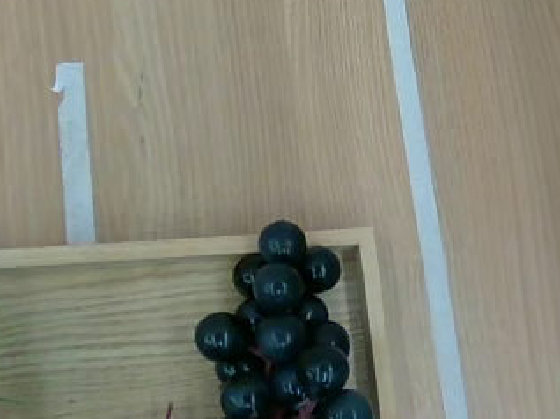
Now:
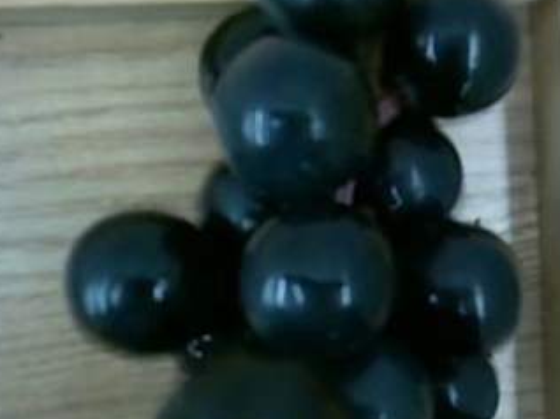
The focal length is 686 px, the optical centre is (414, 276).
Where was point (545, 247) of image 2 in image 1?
[365, 341]
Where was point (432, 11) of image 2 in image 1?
[312, 257]
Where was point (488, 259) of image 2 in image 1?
[336, 332]
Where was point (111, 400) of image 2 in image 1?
[186, 408]
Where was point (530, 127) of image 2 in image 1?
[356, 295]
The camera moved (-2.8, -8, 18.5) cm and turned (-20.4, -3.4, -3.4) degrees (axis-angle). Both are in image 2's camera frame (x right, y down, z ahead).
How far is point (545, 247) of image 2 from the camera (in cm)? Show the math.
In image 1: (365, 341)
Lens distortion: small
Without the rotation = (365, 341) rotated by (20.4, 3.4, 3.4) degrees = (409, 91)
Parallax in y = 91 - 247 = -156 px
Pixels from centre = 91 - 276 = -185 px
Depth = (focal length × move down - pixels from centre × move ahead) / parallax = (686 × (-8) - (-185) × 18.5) / (-156) = (-5488 - (-3422.5)) / (-156) = -2065.5 / (-156) = 13.2 cm
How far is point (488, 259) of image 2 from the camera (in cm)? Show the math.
In image 1: (336, 332)
Lens distortion: small
Without the rotation = (336, 332) rotated by (20.4, 3.4, 3.4) degrees = (380, 79)
Parallax in y = 79 - 259 = -180 px
Pixels from centre = 79 - 276 = -197 px
Depth = (focal length × move down - pixels from centre × move ahead) / parallax = (686 × (-8) - (-197) × 18.5) / (-180) = (-5488 - (-3644.5)) / (-180) = -1843.5 / (-180) = 10.2 cm
